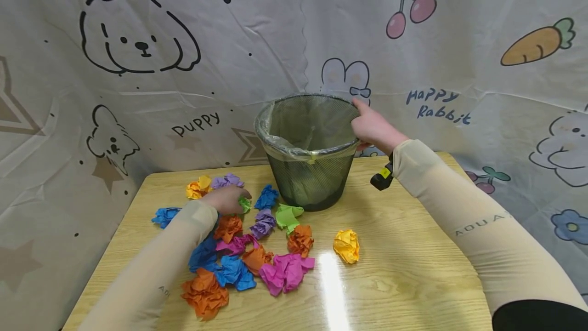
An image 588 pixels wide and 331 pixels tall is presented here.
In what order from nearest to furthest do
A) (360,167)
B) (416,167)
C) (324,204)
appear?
1. (416,167)
2. (324,204)
3. (360,167)

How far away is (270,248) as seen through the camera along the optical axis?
552 mm

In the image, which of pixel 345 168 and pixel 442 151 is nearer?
pixel 345 168

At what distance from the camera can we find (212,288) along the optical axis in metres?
0.47

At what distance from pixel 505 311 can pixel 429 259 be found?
0.947ft

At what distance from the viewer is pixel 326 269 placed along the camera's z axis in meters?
0.51

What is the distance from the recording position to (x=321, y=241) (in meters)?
0.56

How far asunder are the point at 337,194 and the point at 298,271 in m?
0.25

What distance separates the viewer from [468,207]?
29.3 cm

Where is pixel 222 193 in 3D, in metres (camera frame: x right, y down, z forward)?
(-0.167, 0.068, 0.497)

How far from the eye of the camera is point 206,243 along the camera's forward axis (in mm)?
513

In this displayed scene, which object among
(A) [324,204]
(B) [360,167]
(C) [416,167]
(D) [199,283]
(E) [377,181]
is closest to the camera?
(C) [416,167]

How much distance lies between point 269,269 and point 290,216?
0.460 ft

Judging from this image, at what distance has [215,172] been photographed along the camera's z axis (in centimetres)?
66.3

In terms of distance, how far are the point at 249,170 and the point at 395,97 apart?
1.606 ft

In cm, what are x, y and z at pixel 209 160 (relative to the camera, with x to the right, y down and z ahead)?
(-28.7, -1.8, 73.4)

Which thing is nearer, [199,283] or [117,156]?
[199,283]

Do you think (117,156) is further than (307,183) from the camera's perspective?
Yes

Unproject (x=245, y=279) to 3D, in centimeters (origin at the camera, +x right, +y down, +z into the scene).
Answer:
(-11.4, 26.7, 48.4)

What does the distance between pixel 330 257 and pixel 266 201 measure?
220 mm

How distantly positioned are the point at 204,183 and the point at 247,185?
0.408 ft

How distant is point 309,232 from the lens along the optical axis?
52.6 cm

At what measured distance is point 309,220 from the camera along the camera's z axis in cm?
60.6
